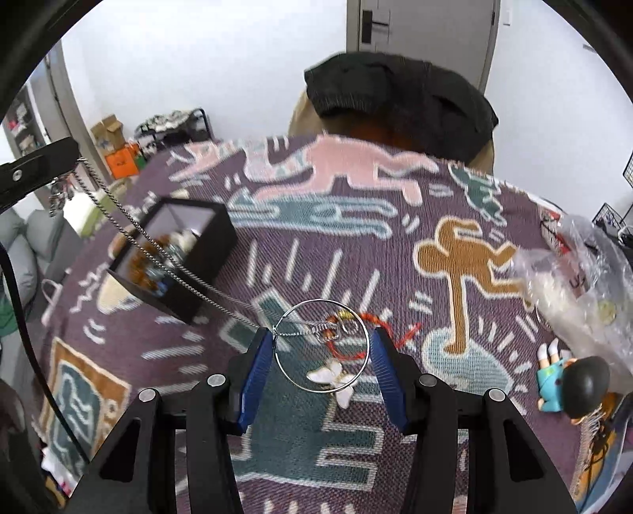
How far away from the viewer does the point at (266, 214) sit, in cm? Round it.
~30 cm

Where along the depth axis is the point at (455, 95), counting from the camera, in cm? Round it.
~39 cm

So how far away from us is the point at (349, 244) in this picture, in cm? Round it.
~27 cm

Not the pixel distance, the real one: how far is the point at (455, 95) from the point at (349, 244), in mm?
~484 mm

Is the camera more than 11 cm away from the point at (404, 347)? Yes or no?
yes

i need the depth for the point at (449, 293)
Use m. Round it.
~0.23 m

